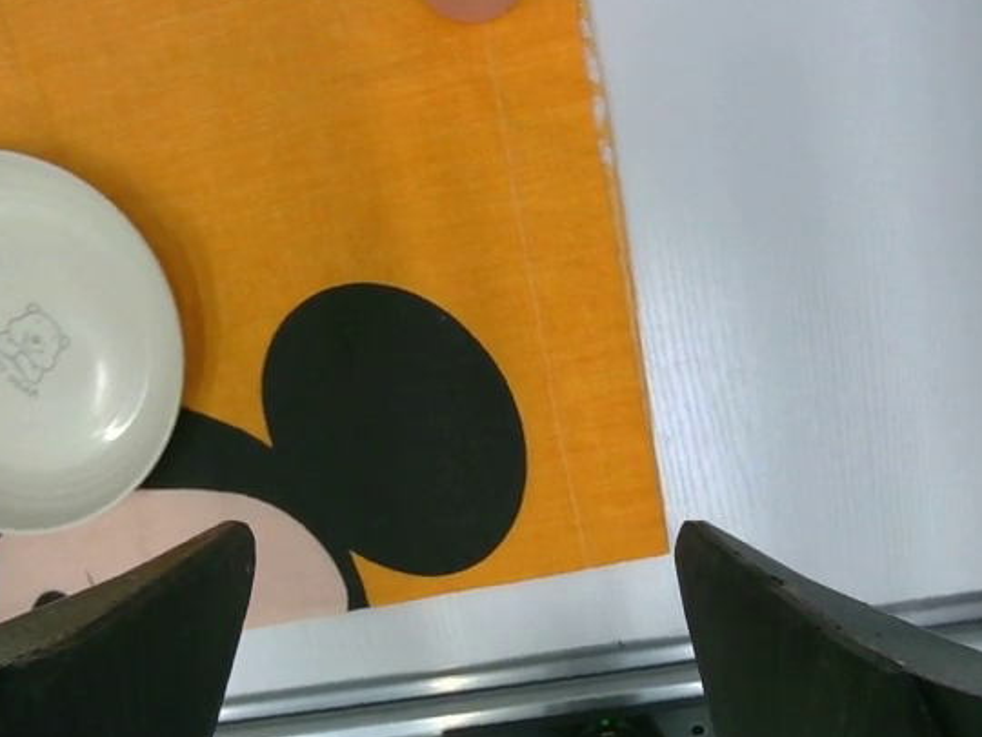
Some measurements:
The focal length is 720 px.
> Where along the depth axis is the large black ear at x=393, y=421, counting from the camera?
Seen from the camera, the large black ear at x=393, y=421 lies at a depth of 38.4 centimeters.
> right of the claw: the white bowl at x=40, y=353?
no
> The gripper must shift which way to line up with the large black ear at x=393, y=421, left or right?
To center on the large black ear at x=393, y=421, the arm must translate left.
